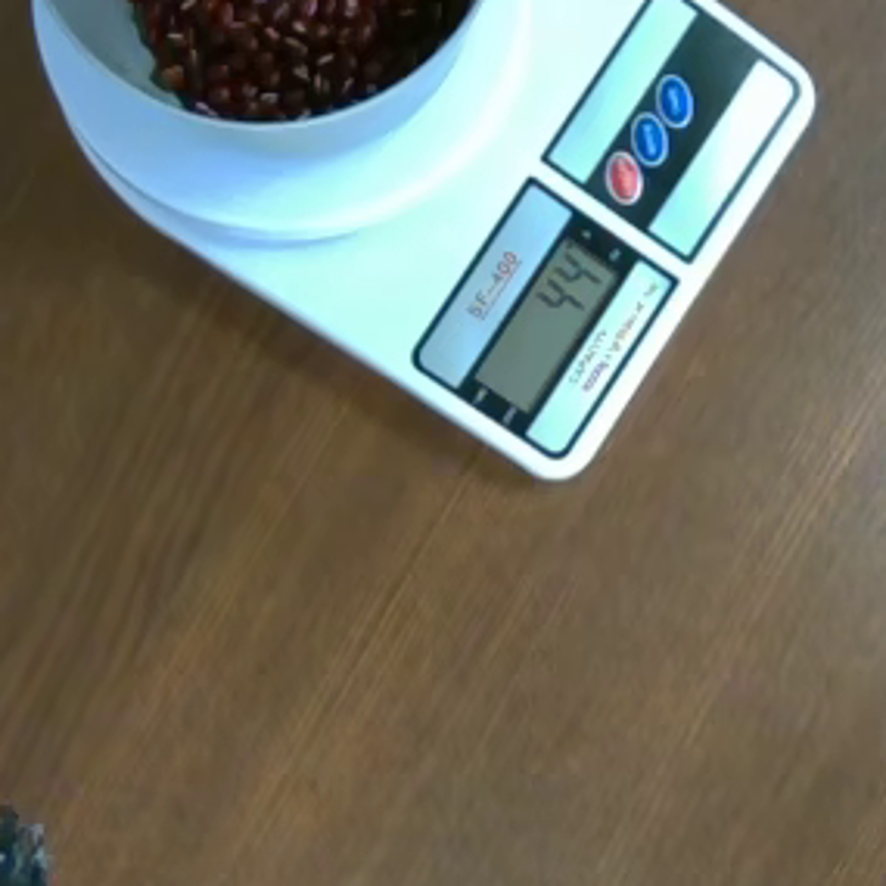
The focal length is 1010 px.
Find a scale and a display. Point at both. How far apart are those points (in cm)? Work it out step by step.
Scale: at (492, 247), depth ≈ 30.5 cm
Display: at (576, 278), depth ≈ 30.8 cm
Gap in the image plane ≈ 2.7 cm
Depth gap = 30.8 − 30.5 = 0.3 cm
Straight-line distance = √(gap in the image plane² + depth gap²) = √(2.7² + 0.3²) = 2.7 cm
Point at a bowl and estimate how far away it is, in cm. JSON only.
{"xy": [390, 104], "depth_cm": 25.1}
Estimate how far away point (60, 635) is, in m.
0.319
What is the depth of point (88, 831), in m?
0.316
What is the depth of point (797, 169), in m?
0.330
